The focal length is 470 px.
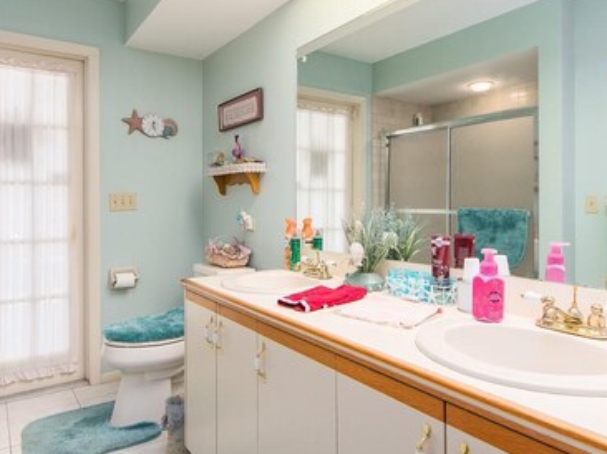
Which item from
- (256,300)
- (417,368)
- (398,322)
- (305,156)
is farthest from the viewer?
(305,156)

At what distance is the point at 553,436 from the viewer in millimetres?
737

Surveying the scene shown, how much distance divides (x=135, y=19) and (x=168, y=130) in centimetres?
70

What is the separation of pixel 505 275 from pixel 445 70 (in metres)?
0.68

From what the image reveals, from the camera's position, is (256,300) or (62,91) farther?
(62,91)

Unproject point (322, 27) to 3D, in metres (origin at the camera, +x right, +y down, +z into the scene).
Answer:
(0.08, -0.87, 1.93)

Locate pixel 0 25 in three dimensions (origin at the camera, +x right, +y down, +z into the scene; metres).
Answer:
(-1.66, -1.11, 2.46)

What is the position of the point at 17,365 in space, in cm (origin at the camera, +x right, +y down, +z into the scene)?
(-163, 77, 277)

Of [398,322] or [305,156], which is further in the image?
[305,156]

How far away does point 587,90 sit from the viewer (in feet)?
3.83

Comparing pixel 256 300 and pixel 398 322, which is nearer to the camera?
pixel 398 322

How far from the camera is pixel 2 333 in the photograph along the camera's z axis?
8.90ft

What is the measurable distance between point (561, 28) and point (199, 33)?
6.57 feet

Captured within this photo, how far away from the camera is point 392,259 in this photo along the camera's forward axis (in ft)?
5.95

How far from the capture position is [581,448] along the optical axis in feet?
2.31

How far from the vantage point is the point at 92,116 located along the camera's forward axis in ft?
9.04

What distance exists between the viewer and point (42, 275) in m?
2.79

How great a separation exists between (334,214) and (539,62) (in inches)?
39.9

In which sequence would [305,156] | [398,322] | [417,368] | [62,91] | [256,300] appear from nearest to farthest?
1. [417,368]
2. [398,322]
3. [256,300]
4. [305,156]
5. [62,91]

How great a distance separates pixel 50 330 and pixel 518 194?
8.79ft

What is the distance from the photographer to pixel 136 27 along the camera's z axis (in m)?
2.56

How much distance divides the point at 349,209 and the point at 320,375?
84cm

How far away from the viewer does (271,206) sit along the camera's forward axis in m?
2.42
